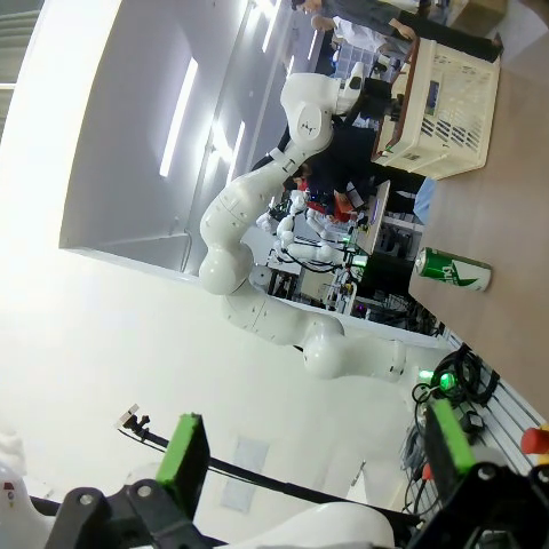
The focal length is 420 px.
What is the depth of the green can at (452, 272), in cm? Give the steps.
Real size ≈ 5.1 cm
Edges: (449, 283), (457, 255)
Size in pixels = √((457 - 449)² + (283 - 255)²) = 29 px
Distance from the camera = focal length × real size / size in pixels = 420 × 5.1 / 29 = 73.9 cm
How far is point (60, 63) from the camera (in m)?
2.303
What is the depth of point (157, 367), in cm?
202.1
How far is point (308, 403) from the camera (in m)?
1.883
